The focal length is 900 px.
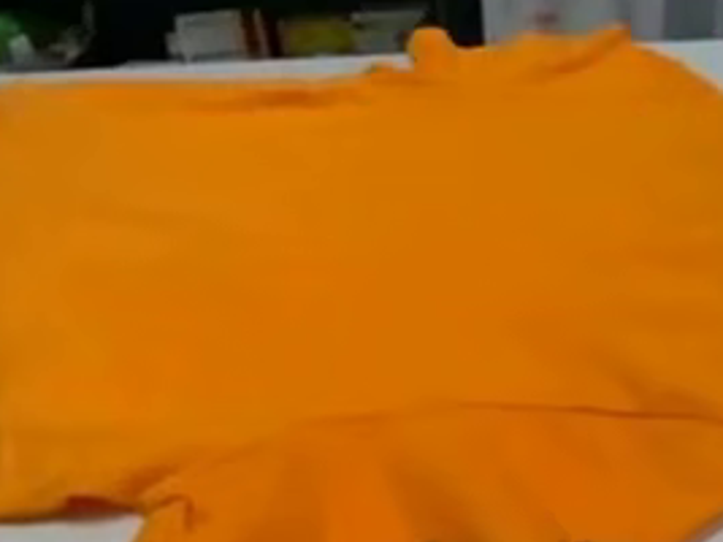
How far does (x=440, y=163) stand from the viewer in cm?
48.0

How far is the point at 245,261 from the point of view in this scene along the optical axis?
416mm

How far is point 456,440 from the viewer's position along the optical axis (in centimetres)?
27.2

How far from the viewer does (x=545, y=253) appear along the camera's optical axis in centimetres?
38.1

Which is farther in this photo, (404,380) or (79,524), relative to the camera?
(404,380)

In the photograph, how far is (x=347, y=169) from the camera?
1.619 ft

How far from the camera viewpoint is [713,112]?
0.479 m

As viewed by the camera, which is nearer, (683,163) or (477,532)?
(477,532)

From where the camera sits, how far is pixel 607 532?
0.768 feet

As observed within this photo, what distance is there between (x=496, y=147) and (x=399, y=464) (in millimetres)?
265

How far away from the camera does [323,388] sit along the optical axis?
1.048 feet

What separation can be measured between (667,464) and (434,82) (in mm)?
382

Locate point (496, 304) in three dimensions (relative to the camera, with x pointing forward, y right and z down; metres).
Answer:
(0.352, 0.054, 0.014)

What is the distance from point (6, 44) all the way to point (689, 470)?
1.851m

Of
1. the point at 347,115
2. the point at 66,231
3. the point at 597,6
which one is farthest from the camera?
the point at 597,6

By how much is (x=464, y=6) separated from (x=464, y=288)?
1.547m

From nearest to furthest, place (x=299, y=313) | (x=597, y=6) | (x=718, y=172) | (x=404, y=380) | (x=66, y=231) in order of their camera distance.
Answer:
(x=404, y=380) < (x=299, y=313) < (x=718, y=172) < (x=66, y=231) < (x=597, y=6)

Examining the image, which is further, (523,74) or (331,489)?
(523,74)

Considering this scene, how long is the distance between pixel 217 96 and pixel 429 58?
0.142 meters

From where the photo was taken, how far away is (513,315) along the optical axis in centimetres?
34.2

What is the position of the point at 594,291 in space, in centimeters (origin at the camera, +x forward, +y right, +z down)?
(34.8, 9.3, 0.8)

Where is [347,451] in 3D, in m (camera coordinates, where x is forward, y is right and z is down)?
(0.276, -0.004, 0.056)

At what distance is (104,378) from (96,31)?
1.855 m
